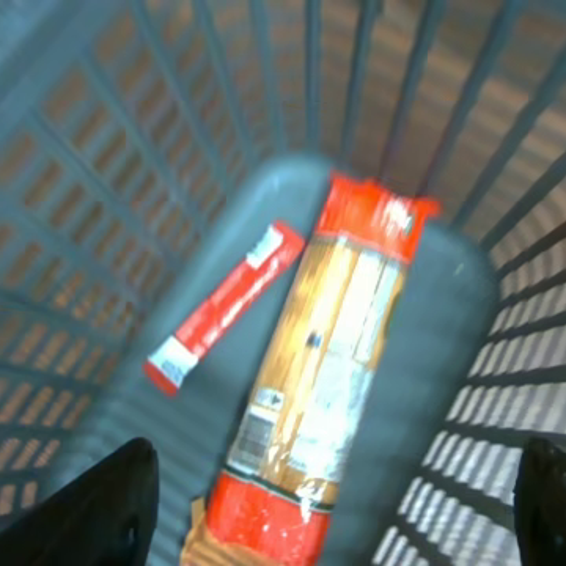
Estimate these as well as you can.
Operator: When listing objects in order starting from the image's left edge, does the red packet at (181, 351) come after or before the gripper?
Robot: before
Operator: If the red packet at (181, 351) were pushed to the left in the image, would it end up nearer the photo's centre?
Robot: no
Operator: From the camera's view, which side of the gripper is the barcode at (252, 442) on, left or right?
Robot: left
